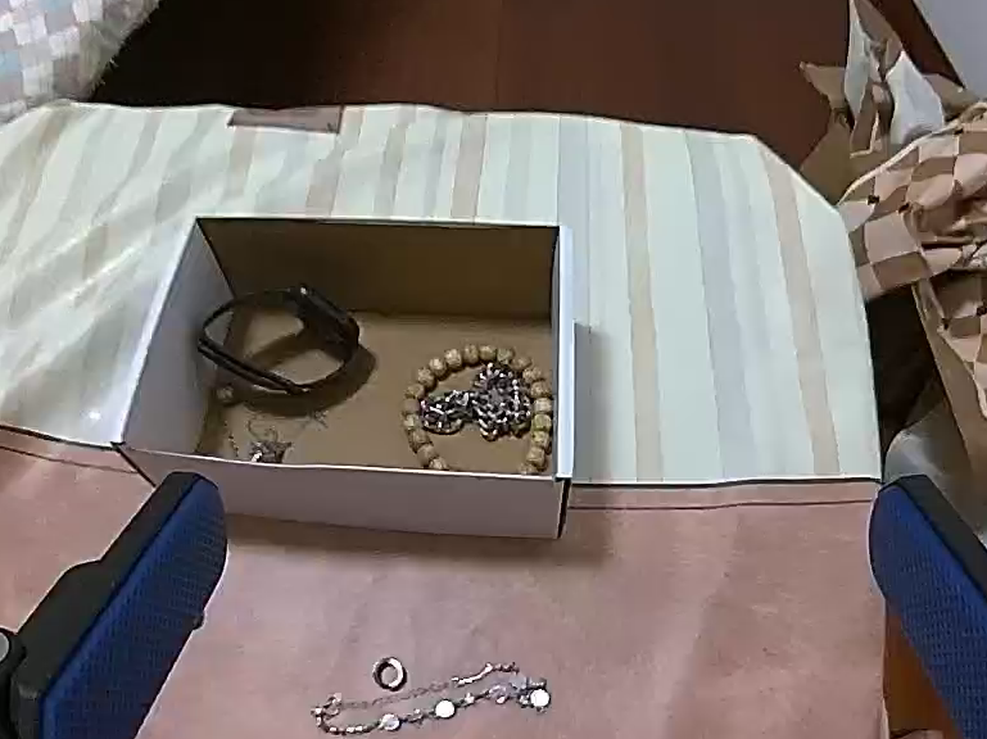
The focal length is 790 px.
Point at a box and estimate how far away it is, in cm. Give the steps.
Pixel: (426, 290)
Endpoints: (341, 525), (353, 219)
Apparent size = √((353 − 341)² + (525 − 219)²) = 306 px
True size ≈ 13.3 cm
Depth = focal length × true size ÷ apparent size = 790 × 13.3 ÷ 306 = 34.3 cm
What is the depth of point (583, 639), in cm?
29.7
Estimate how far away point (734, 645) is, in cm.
29.4
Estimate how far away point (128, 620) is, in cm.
7.5
